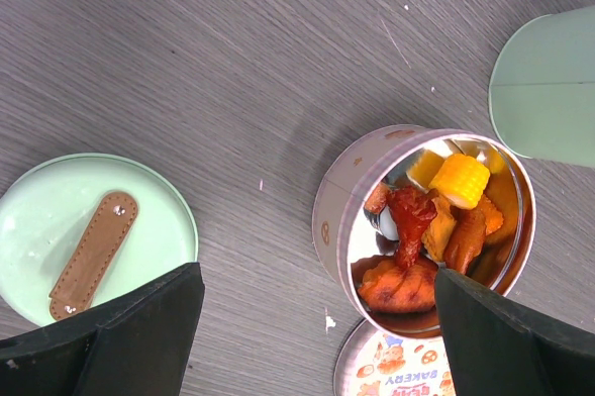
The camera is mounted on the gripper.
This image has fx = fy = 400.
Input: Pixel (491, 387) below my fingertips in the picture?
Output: Yes.
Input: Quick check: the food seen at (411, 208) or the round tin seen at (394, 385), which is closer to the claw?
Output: The food is nearer.
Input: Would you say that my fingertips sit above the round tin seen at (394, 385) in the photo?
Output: Yes.
